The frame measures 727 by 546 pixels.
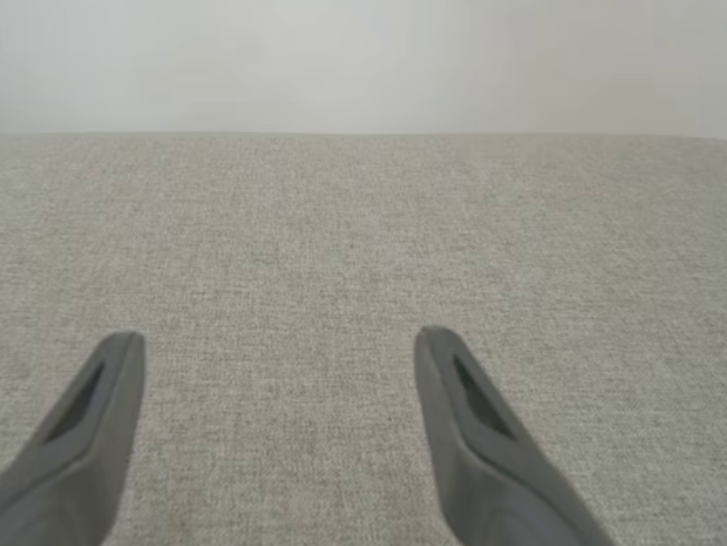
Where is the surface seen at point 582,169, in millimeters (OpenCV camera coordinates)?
(100, -47, 327)

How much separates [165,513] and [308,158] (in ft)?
0.653

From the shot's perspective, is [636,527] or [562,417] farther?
[562,417]

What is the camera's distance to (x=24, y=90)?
1.628ft

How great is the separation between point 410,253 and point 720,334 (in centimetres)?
10.1

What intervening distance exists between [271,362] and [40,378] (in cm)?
6.1

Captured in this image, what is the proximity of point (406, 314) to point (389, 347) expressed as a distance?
0.018 m

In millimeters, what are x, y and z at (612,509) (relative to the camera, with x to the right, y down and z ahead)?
(57, 54, 156)

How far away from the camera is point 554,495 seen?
79 mm

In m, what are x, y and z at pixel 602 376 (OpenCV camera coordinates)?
(0.067, 0.029, 0.195)

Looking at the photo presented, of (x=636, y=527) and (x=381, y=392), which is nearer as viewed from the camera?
(x=636, y=527)

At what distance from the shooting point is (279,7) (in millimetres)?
488

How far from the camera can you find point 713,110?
0.557m

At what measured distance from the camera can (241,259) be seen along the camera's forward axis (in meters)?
0.226

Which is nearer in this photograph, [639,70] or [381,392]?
[381,392]

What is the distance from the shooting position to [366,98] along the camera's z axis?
0.526 m

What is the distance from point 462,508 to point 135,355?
0.053 meters

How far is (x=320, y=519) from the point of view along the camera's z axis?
14.4 cm

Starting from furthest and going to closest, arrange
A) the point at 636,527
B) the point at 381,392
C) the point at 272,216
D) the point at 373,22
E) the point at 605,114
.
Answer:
the point at 605,114
the point at 373,22
the point at 272,216
the point at 381,392
the point at 636,527

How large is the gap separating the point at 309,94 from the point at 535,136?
0.697 feet

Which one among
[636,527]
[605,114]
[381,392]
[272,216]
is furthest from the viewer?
[605,114]

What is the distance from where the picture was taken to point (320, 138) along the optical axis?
1.097 feet

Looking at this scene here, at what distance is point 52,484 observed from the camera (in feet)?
0.246
